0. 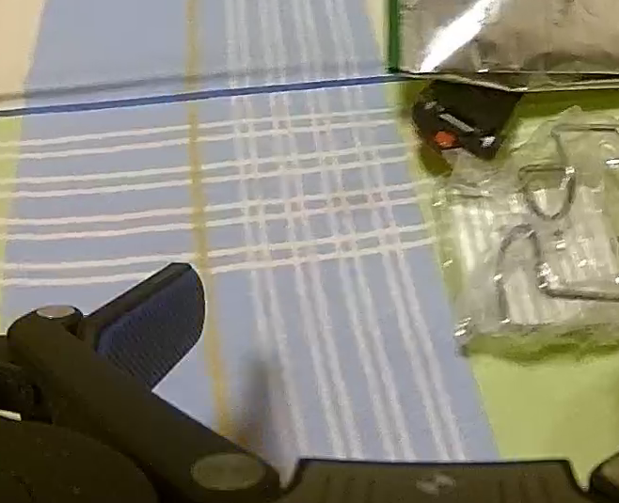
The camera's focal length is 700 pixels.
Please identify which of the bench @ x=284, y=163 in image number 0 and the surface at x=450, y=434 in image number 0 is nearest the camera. The surface at x=450, y=434 in image number 0
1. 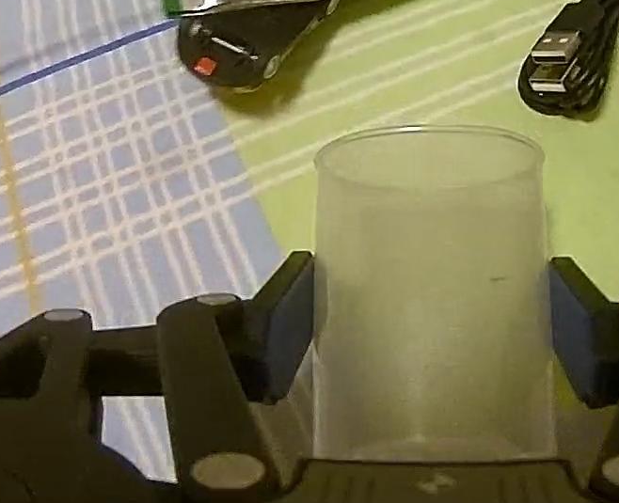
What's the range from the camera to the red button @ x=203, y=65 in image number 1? About 8.1 inches
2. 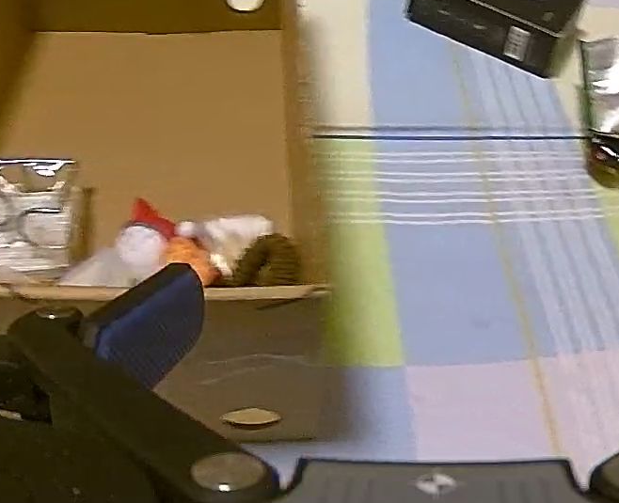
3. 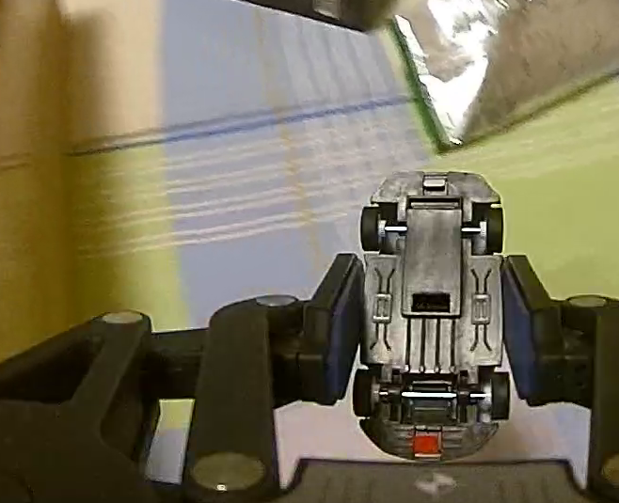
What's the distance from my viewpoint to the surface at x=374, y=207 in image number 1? About 5.5 inches
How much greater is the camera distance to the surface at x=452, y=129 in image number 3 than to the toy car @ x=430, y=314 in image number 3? About 9.8 inches
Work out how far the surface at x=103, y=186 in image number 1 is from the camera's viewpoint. About 8.6 inches
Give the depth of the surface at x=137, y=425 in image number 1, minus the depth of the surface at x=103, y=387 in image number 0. 4.1 inches
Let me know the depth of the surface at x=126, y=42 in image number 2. About 20.4 inches
